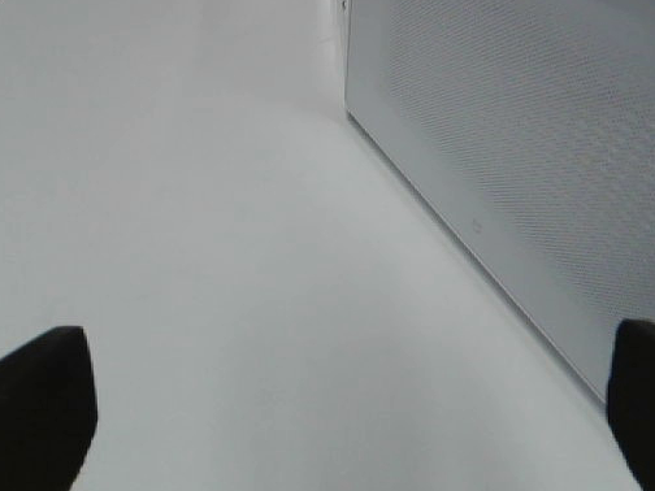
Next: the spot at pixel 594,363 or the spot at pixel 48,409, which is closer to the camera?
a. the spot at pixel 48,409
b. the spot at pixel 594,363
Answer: a. the spot at pixel 48,409
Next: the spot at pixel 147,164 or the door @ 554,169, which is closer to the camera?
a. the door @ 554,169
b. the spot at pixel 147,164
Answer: a. the door @ 554,169
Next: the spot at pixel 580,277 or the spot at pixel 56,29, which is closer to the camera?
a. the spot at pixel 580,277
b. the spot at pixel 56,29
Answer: a. the spot at pixel 580,277
